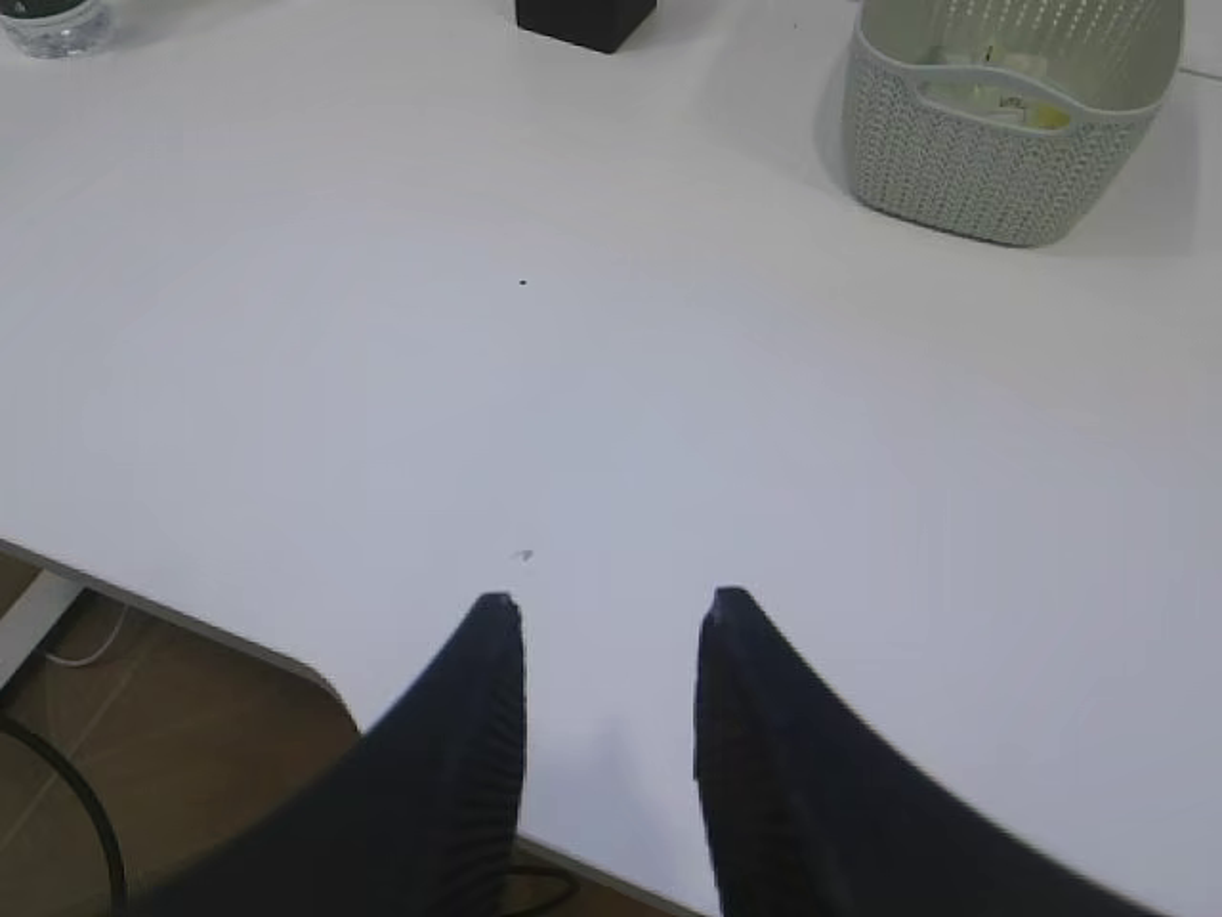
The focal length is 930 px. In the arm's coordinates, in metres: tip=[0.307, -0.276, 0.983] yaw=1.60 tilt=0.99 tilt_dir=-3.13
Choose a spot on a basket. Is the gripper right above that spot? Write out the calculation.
Basket: at (995, 113)
Where the gripper would land: (582, 860)
Gap right in the picture ≈ 0.194 m
Gap up in the picture ≈ 0.311 m
Picture right, in the arm's axes = (cos(yaw), sin(yaw)) = (cos(1.60), sin(1.60)) = (-0.029, 1.000)
Picture up, in the arm's axes = (-sin(yaw), cos(yaw)) = (-1.000, -0.029)
Move = gap right × picture right + gap up × picture up = 0.194 × (-0.029, 1.000) + 0.311 × (-1.000, -0.029) = (-0.317, 0.185) m
Goal = tip + move = (0.307, -0.276) + (-0.317, 0.185) = (-0.010, -0.091) m
Length of the move = √((-0.317)² + 0.185²) = 0.367 m
Lined up (within 0.02 m)? 0.367 ≥ 0.02, so no
